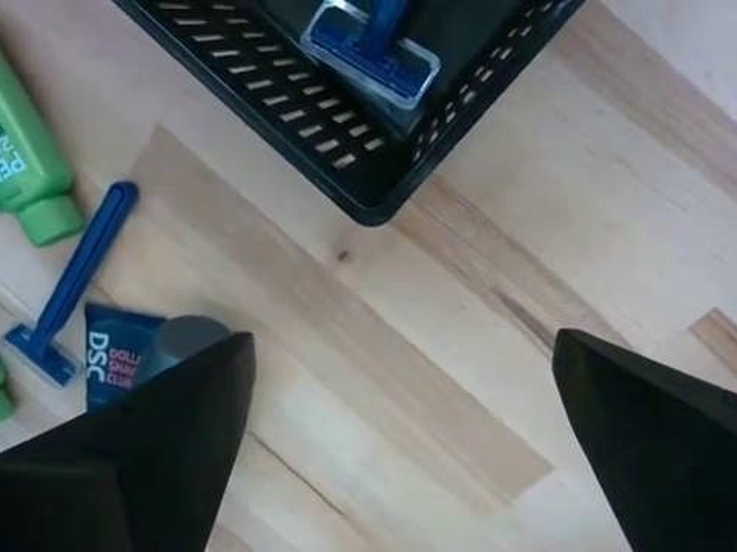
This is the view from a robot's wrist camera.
To aim the arm at the black basket at <343, 108>, jog it 0.02 meters left and 0.05 meters up.
Seen from the camera, the black basket at <343, 108> lies at a depth of 0.17 meters.
